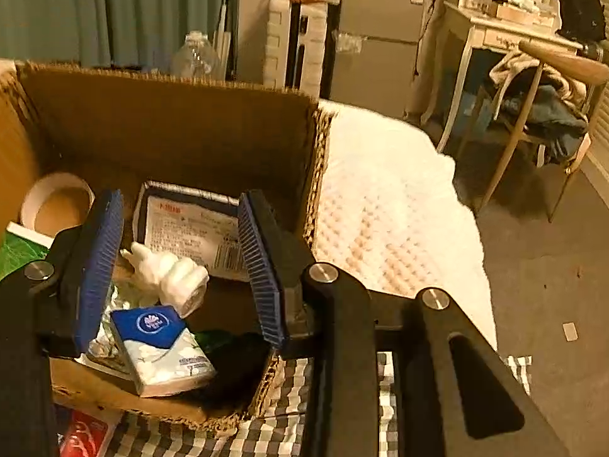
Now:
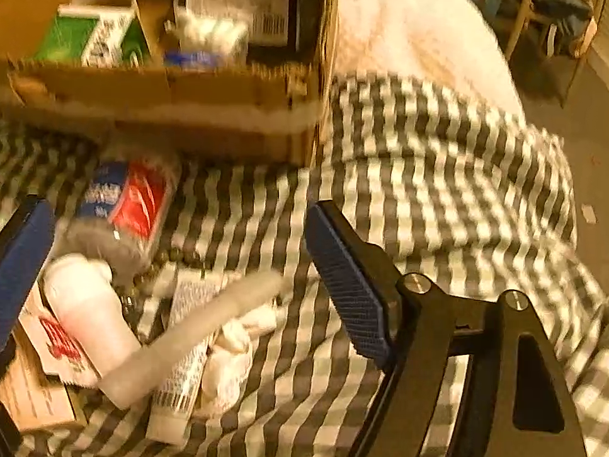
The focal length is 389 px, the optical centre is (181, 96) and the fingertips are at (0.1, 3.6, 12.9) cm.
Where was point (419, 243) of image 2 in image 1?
out of view
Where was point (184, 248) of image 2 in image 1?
out of view
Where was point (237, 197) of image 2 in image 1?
[178, 432]
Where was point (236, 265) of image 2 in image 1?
out of view
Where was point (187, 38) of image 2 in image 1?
[141, 274]
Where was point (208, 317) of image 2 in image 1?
out of view
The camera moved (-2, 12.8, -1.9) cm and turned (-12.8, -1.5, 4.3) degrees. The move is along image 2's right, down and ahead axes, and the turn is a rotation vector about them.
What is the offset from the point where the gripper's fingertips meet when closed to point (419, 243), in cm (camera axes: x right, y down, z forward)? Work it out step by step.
Match in image 1: out of view, so can't triangulate
Depth ≈ 19.1 cm
Right of the camera ≈ 14.4 cm
Down from the camera ≈ 8.9 cm
Offset = (right, down, depth) - fingertips = (14.4, 8.9, 19.1) - (0.1, 3.6, 12.9) = (14.3, 5.3, 6.2) cm
Would the fingertips close on that exact spot? no
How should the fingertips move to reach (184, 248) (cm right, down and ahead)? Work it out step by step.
Match in image 1: out of view, so can't triangulate
Depth ≈ 26.8 cm
Right of the camera ≈ 0.2 cm
Down from the camera ≈ 11.0 cm
Offset = (right, down, depth) - fingertips = (0.2, 11.0, 26.8) - (0.1, 3.6, 12.9) = (0.1, 7.4, 13.9) cm
Would the fingertips close on that exact spot? no
